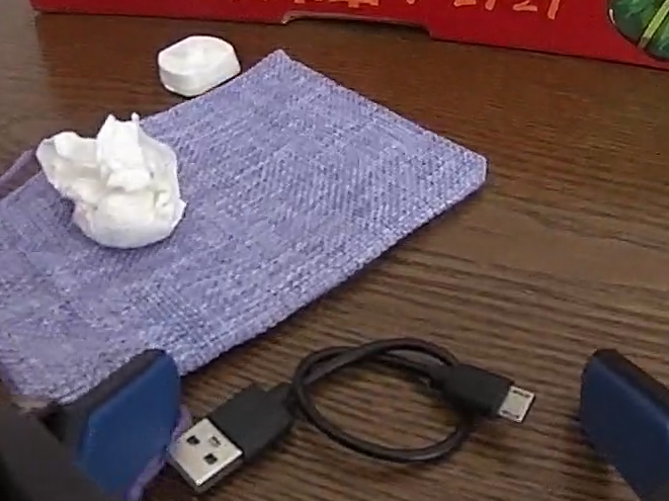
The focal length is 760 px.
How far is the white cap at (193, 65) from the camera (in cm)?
28.1
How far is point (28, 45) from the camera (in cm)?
30.1
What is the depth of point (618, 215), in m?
0.21
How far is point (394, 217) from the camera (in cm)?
20.5
